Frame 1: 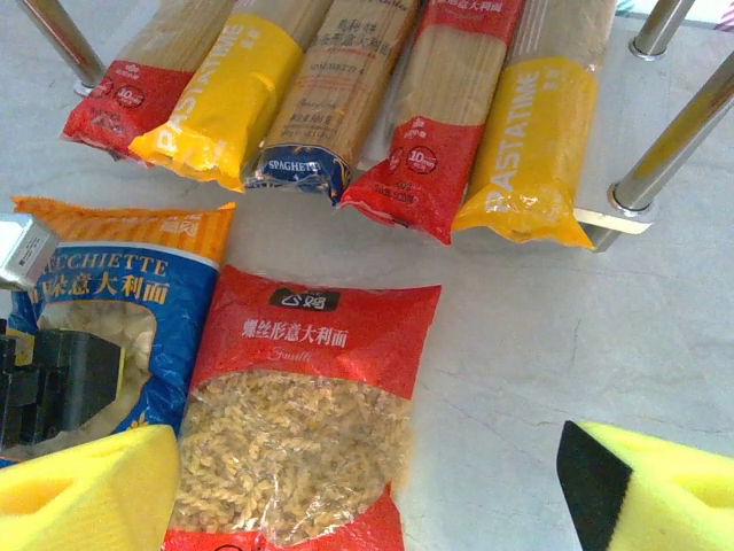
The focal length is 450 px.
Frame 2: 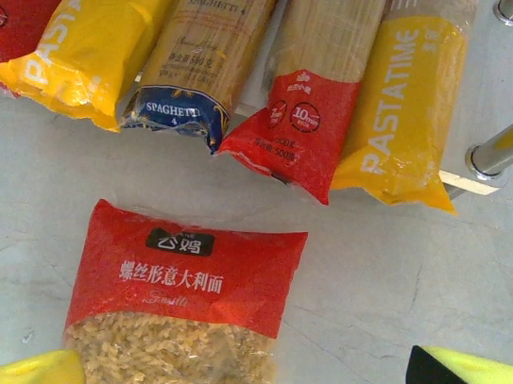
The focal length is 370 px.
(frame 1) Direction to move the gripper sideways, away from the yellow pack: right.
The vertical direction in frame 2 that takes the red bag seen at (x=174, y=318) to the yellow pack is up.
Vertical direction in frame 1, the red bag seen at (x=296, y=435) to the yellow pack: up.
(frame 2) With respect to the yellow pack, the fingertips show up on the right side of the frame.
